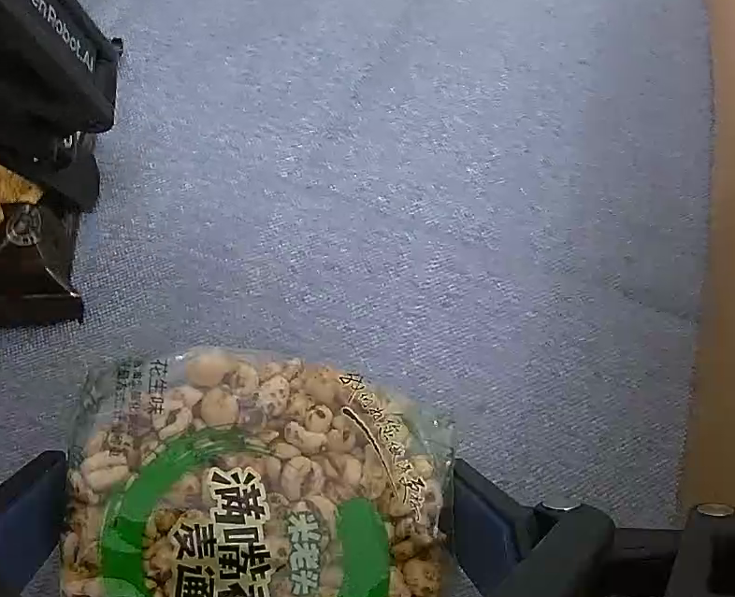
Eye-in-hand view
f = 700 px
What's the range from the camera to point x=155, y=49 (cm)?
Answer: Somewhere near 25.2 centimetres.
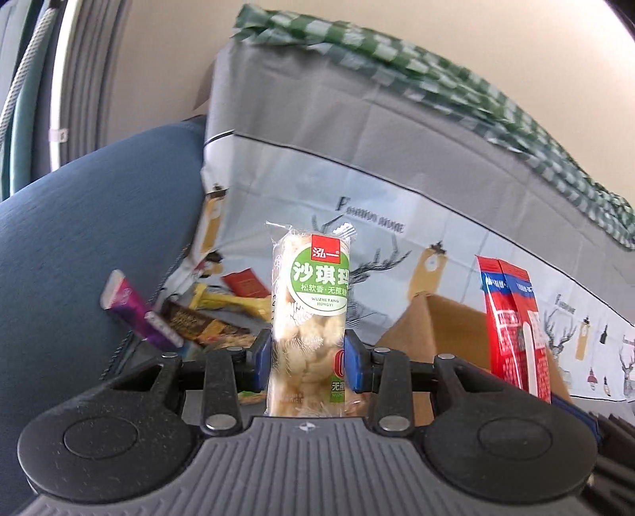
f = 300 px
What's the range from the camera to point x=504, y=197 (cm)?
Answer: Somewhere near 50.6 centimetres.
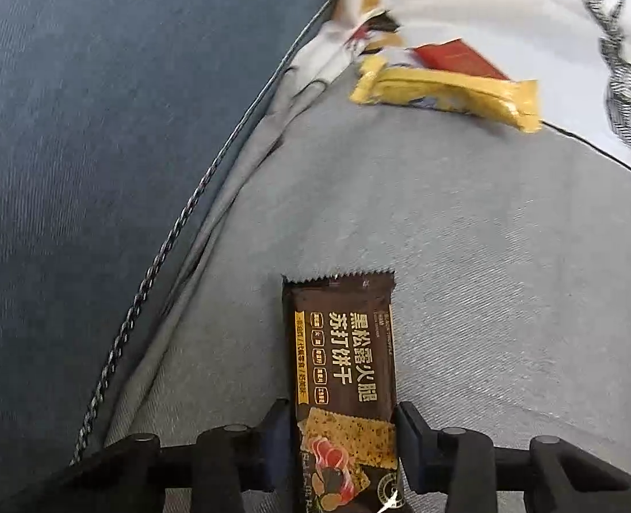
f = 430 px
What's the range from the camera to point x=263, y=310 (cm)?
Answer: Somewhere near 19.8 centimetres.
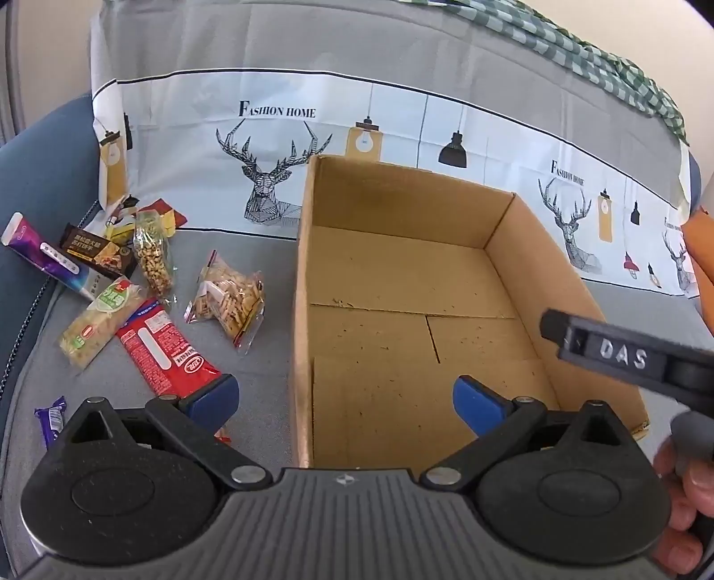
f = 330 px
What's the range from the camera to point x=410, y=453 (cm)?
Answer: Somewhere near 25.0 centimetres.
